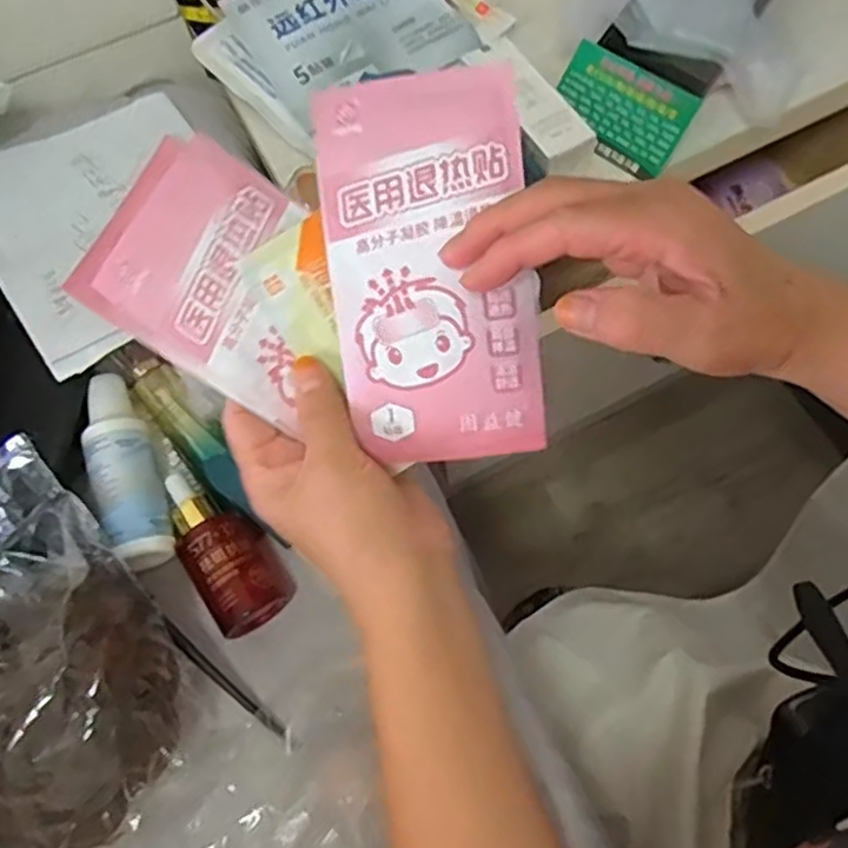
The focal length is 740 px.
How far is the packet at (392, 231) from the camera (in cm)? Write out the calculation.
Endpoints: (410, 75), (451, 461)
Physical size ≈ 16.1 cm
Apparent size = sqrt((451 - 410)^2 + (461 - 75)^2) = 388 px
Depth = focal length * physical size / apparent size = 740 * 16.1 / 388 = 30.7 cm
